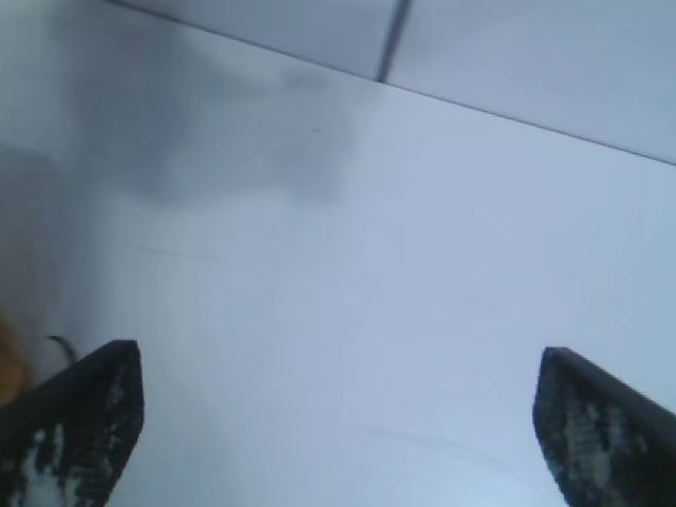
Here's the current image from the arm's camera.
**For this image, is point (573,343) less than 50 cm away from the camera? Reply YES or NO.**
YES

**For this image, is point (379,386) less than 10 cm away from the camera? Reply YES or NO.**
NO

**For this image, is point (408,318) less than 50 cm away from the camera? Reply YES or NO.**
YES

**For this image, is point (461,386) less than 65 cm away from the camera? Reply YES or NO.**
YES

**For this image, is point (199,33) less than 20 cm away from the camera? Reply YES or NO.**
NO

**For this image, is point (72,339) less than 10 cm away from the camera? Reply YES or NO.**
NO

